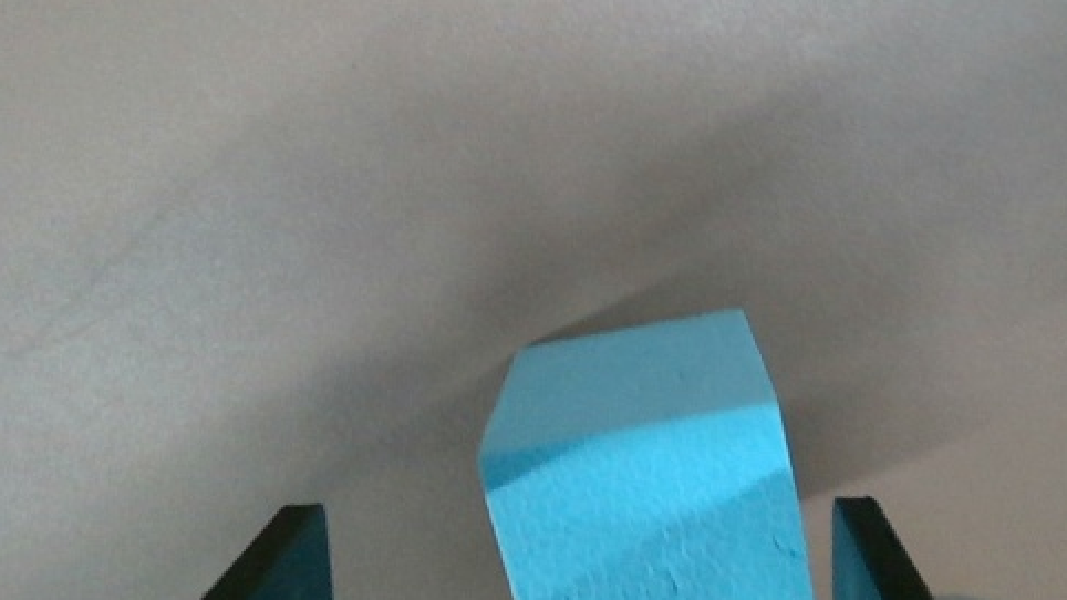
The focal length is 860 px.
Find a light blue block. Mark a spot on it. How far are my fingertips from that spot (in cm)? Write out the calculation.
Where the fingertips would meet: pixel (583, 510), depth ≈ 16.4 cm
Light blue block: pixel (632, 459), depth ≈ 16.4 cm
Ahead = object depth - fingertip depth = 16.4 - 16.4 = 0.0 cm
Right of the fingertips ≈ 0.9 cm
Down from the fingertips ≈ -1.0 cm
Total distance = sqrt(ahead^2 + right^2 + down^2) = sqrt(0.0^2 + 0.9^2 + (-1.0)^2) = 1.3 cm
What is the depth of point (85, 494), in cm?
23.3
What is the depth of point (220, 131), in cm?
21.4
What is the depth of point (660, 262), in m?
0.216
